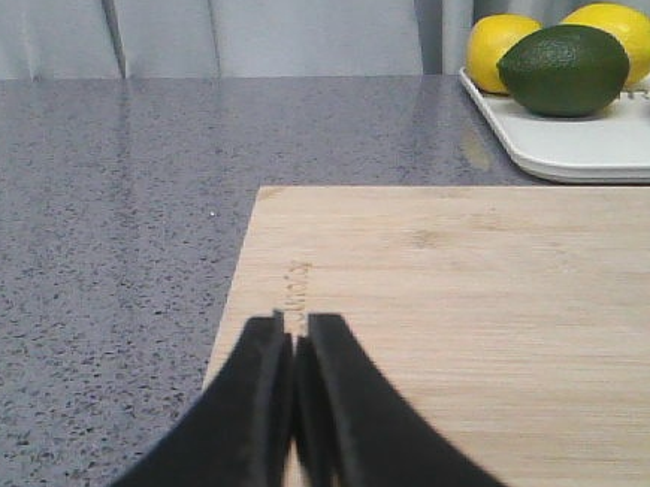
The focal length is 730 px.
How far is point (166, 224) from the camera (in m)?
0.383
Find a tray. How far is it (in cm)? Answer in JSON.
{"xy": [629, 144], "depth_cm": 47.8}
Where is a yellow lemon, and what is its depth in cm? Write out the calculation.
Position in the image: (496, 32)
Opposite edges: (477, 85), (513, 13)
Size in pixels = √((513 − 477)² + (85 − 13)²) = 80 px
Real size ≈ 6.3 cm
Depth = focal length × real size ÷ size in pixels = 730 × 6.3 ÷ 80 = 57.5 cm
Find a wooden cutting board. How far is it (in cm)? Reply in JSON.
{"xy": [577, 333], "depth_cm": 25.3}
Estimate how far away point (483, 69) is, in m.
0.576
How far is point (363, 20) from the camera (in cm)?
66.5
